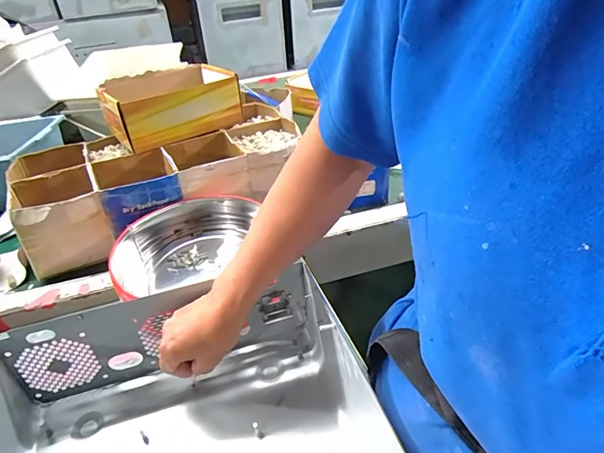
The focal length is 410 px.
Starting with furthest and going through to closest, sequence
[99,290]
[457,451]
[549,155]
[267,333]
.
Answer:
[99,290] > [267,333] > [457,451] > [549,155]

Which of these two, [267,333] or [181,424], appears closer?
[181,424]

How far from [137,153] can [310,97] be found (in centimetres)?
56.3

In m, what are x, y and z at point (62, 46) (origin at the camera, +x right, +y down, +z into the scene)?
(-0.657, -0.491, 1.086)

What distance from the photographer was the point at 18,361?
407 mm

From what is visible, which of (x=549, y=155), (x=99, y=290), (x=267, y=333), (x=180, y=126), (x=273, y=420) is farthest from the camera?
(x=180, y=126)

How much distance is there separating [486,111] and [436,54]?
0.051 m

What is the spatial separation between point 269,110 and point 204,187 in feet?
1.090

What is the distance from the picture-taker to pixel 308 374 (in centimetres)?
45.2

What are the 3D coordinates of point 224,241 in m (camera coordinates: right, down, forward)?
(-0.126, 0.025, 0.651)

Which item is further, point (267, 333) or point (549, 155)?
point (267, 333)

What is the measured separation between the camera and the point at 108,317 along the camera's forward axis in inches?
16.11

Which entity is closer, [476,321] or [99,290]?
[476,321]

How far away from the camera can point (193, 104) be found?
734 millimetres

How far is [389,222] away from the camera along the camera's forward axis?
27.35 inches

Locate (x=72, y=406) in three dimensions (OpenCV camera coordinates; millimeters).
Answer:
(-254, 198, 438)

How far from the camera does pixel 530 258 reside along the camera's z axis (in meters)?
0.154

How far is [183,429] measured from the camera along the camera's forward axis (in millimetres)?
411

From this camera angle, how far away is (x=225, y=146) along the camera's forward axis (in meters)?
0.790

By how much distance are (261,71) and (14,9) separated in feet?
2.819

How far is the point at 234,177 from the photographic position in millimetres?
699

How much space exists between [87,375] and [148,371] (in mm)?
65

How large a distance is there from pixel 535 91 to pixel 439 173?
0.053 meters
